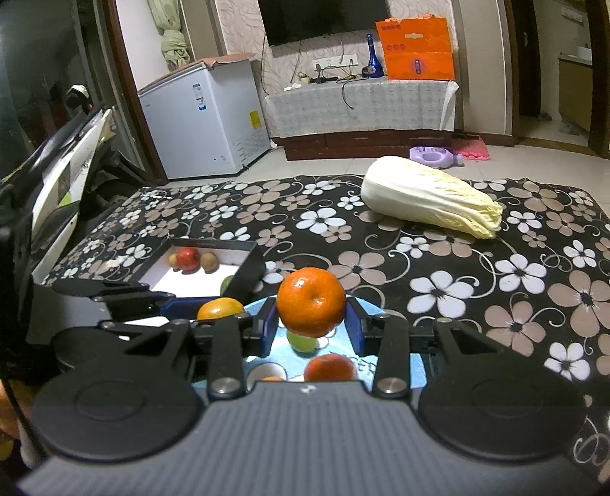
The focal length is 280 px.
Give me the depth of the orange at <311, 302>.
12.8cm.
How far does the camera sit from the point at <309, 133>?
181.0cm.
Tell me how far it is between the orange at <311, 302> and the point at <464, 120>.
208.5cm.
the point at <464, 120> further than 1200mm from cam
Yes.
